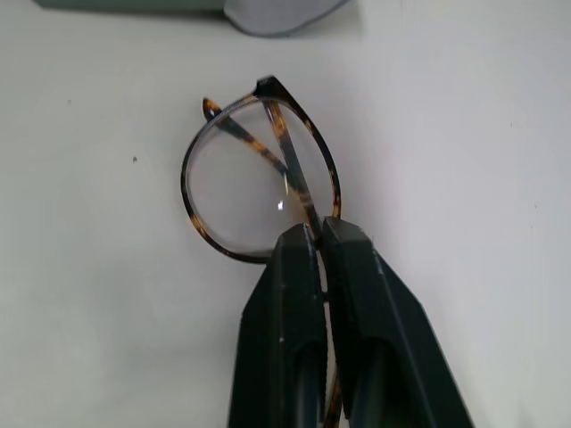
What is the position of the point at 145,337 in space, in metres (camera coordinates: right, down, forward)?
(-0.038, 0.035, 0.099)

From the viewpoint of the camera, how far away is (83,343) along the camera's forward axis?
9.3cm

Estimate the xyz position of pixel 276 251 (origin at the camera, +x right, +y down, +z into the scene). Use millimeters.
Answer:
(-1, 9, 79)

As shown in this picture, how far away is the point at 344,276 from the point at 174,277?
5.8 cm

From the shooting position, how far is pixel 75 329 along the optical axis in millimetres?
93

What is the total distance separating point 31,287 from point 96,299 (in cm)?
1.6

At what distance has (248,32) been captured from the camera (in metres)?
0.135

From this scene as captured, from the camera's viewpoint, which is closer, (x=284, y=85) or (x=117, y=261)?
(x=117, y=261)

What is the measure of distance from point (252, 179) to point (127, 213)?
0.041 meters

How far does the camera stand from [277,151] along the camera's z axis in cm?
12.7

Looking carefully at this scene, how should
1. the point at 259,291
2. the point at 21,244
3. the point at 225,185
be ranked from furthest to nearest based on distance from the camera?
the point at 225,185 → the point at 21,244 → the point at 259,291

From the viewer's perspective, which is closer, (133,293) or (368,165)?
(133,293)

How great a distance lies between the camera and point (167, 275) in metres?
0.105

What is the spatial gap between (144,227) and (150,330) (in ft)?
0.098

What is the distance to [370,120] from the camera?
0.149m

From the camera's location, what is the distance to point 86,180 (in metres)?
0.102

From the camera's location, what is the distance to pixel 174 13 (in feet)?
0.406
